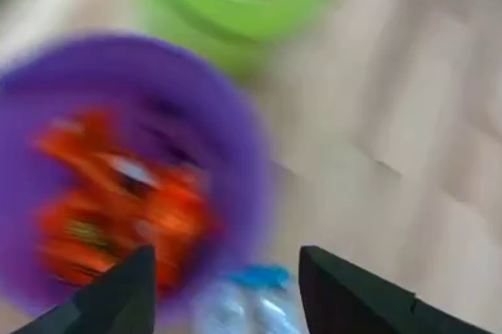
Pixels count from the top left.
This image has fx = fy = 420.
**Question:** Along the approach vector, what's the offset from the TCP to the purple bucket at [185, 120]? Give it in cm. Number only.
**Answer:** 15.6

**Question:** Check: the purple bucket at [185, 120] lies to the left of the end effector?
**Answer:** yes

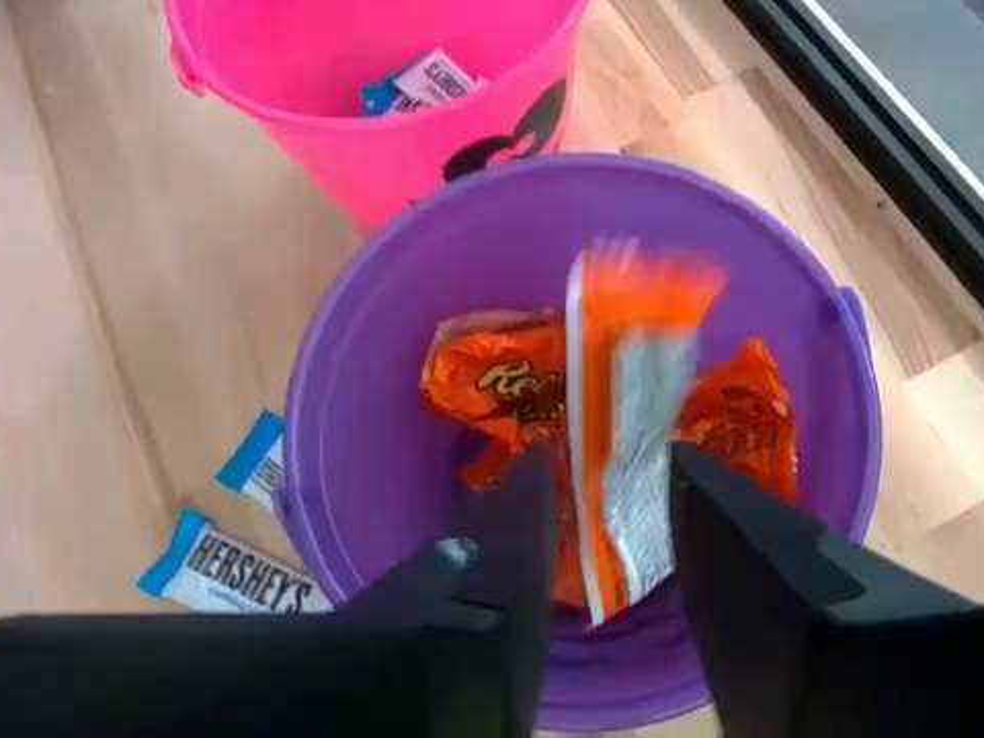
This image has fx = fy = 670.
**Question:** Along the approach vector, what's the offset from the TCP to the round purple plastic bucket at [476, 249]? Give it in cm. Number only.
**Answer:** 10.9

**Question:** Check: the round purple plastic bucket at [476, 249] lies to the left of the end effector?
**Answer:** yes

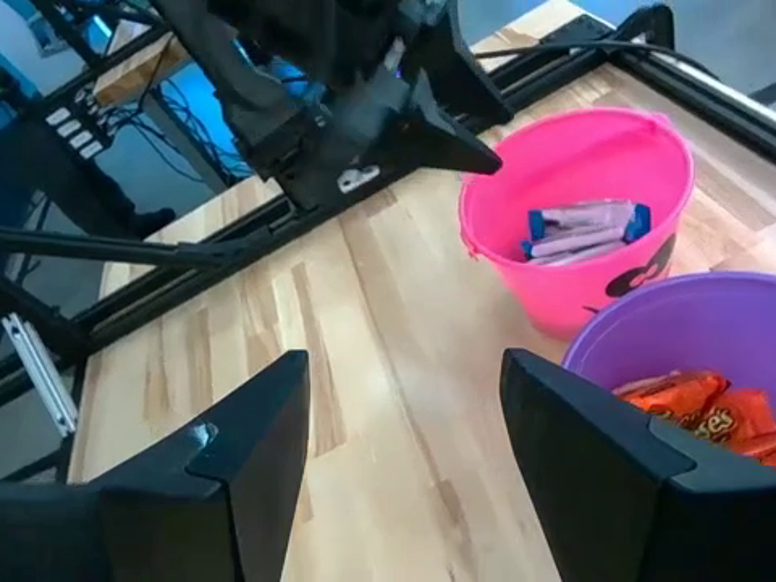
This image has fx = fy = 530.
**Question:** Along the approach vector, what's the offset from the TCP to the purple bucket at [754, 325]? Give it in cm. Number only.
**Answer:** 15.2

**Question:** Check: the purple bucket at [754, 325] lies to the left of the end effector?
**Answer:** no

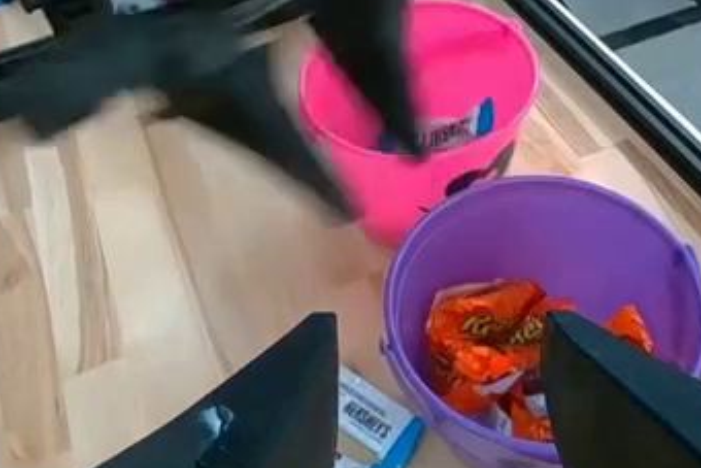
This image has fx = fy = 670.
**Question:** Along the approach vector, what's the offset from the TCP to the pink bucket at [473, 64]? Give it in cm. Number only.
**Answer:** 38.2

**Question:** Check: the purple bucket at [543, 227] lies to the left of the end effector?
**Answer:** no

